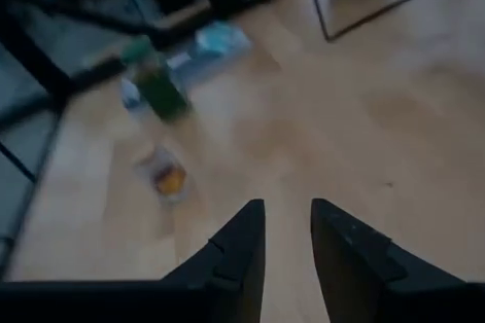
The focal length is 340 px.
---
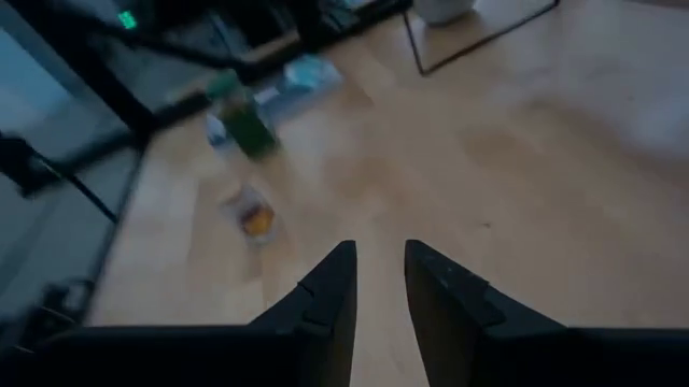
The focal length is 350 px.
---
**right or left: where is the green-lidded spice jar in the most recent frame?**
Left

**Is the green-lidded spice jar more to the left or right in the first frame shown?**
Left

